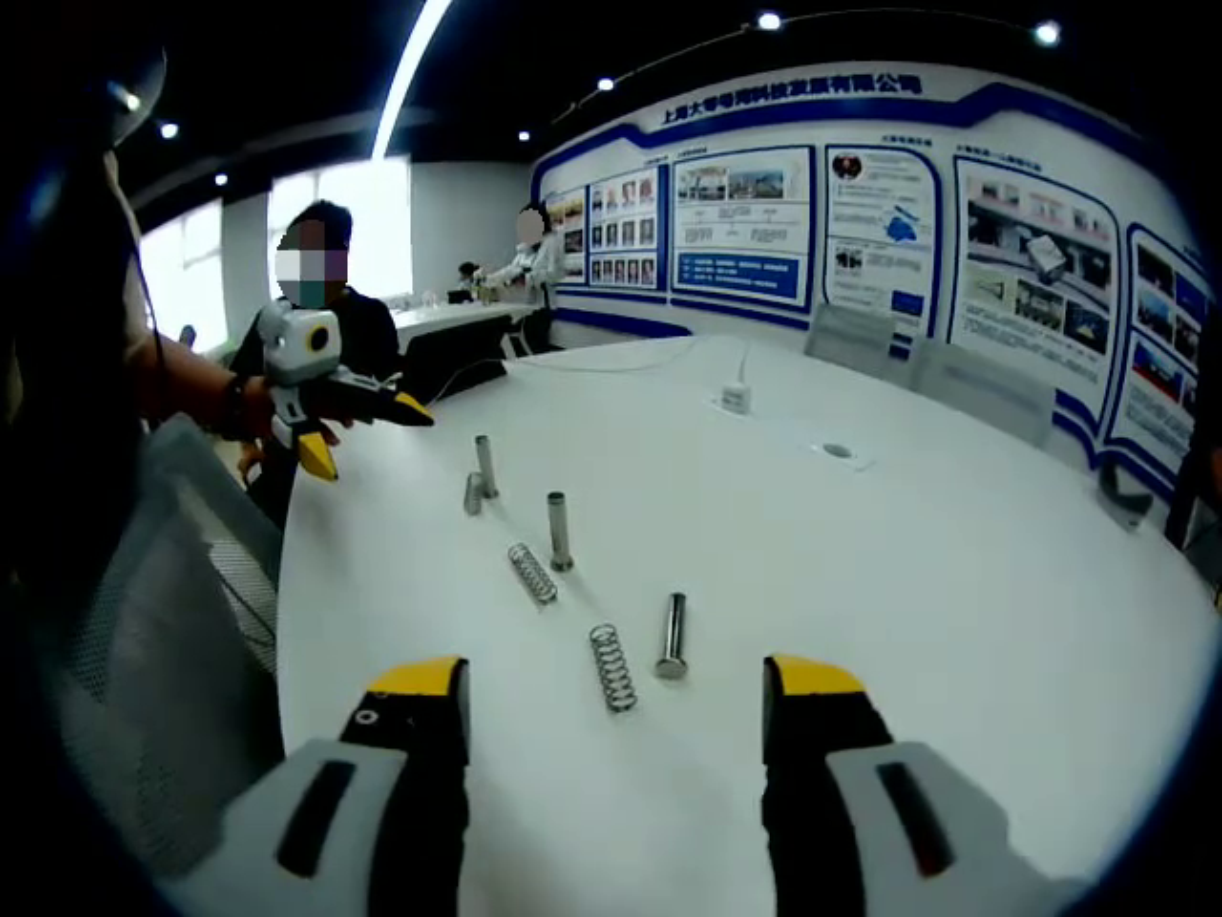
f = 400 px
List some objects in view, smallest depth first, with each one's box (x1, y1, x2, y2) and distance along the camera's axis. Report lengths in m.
metal spring: [588, 623, 638, 713]; 0.190 m
metal pin: [655, 592, 687, 680]; 0.193 m
metal spring: [508, 543, 558, 604]; 0.256 m
metal pin: [548, 491, 575, 571]; 0.272 m
metal pin: [464, 472, 483, 516]; 0.359 m
white power adapter: [720, 344, 752, 415]; 0.542 m
information display board: [823, 145, 941, 336]; 1.403 m
gray mesh chair: [806, 304, 895, 378]; 1.689 m
information display board: [672, 147, 811, 311]; 2.108 m
information display board: [590, 168, 661, 290]; 2.948 m
information display board: [546, 187, 586, 285]; 3.598 m

